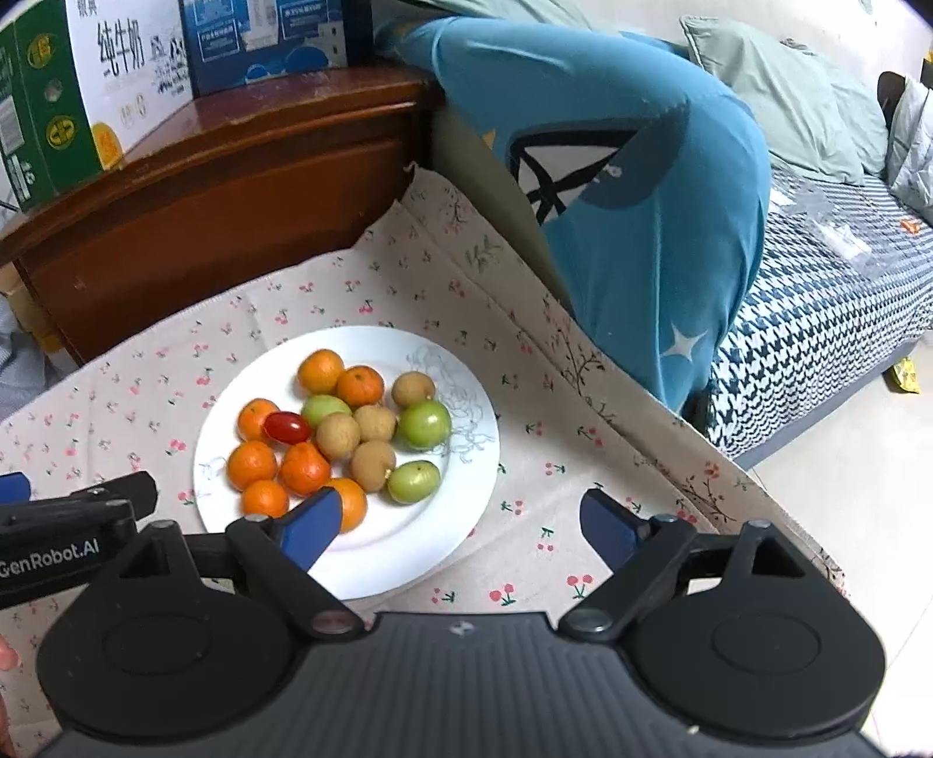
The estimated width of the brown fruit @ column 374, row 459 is 0.9 inches.
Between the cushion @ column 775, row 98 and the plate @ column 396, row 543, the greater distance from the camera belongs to the cushion.
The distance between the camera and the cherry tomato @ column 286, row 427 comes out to 10.0 inches.
